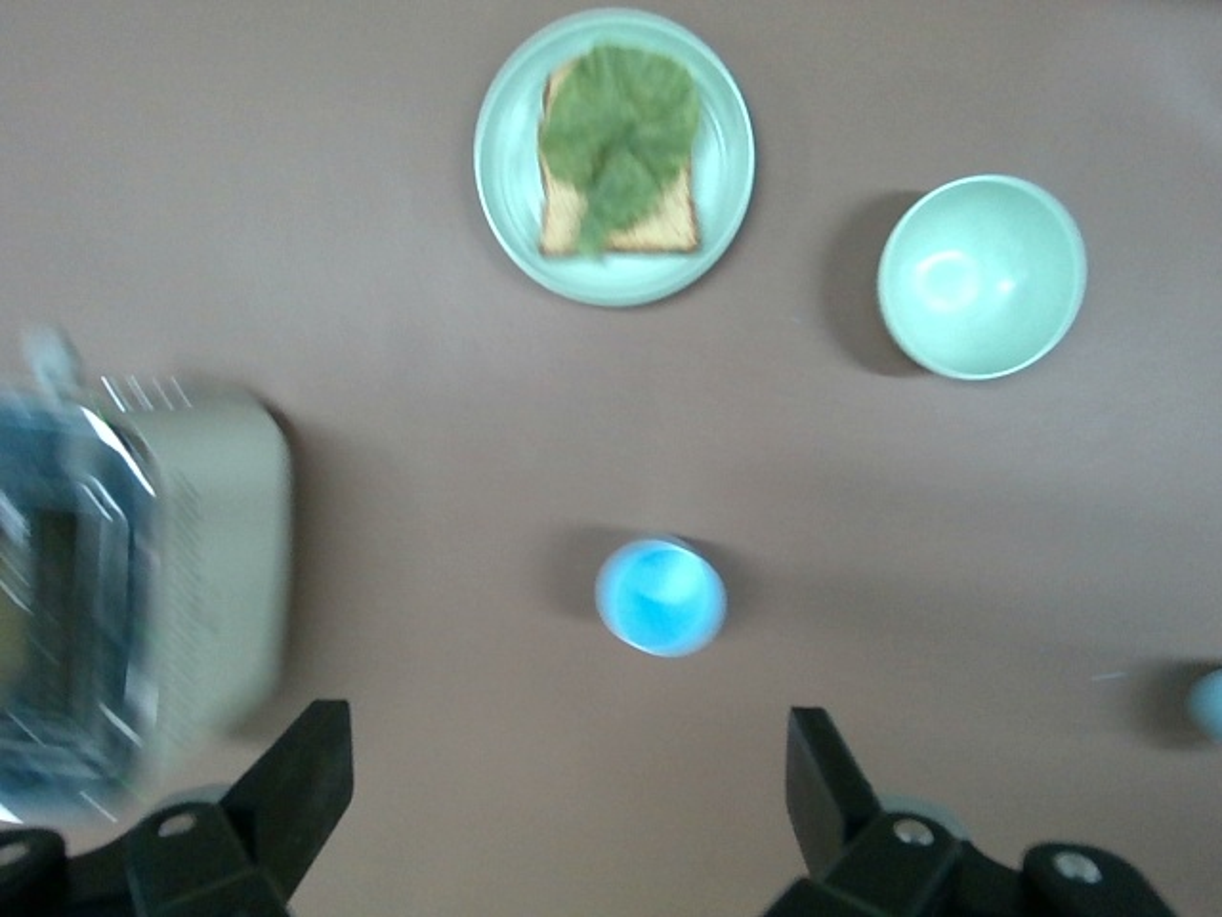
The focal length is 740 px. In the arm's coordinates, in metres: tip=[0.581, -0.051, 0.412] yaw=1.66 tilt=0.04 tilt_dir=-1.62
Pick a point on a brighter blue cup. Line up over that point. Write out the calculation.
Brighter blue cup: pixel (659, 597)
Spot straight below the gripper: (628, 502)
Gap right in the image ≈ 0.022 m
Gap up in the image ≈ -0.074 m
Image right, in the arm's axes = (cos(yaw), sin(yaw)) = (cos(1.66), sin(1.66)) = (-0.089, 0.996)
Image up, in the arm's axes = (-sin(yaw), cos(yaw)) = (-0.996, -0.089)
Move = gap right × image right + gap up × image up = 0.022 × (-0.089, 0.996) + (-0.074) × (-0.996, -0.089) = (0.072, 0.028) m
New position = tip + move = (0.581, -0.051) + (0.072, 0.028) = (0.653, -0.023) m
Distance to move = √(0.072² + 0.028²) = 0.077 m
Lined up before the move (within 0.02 m)? 0.077 ≥ 0.02, so no
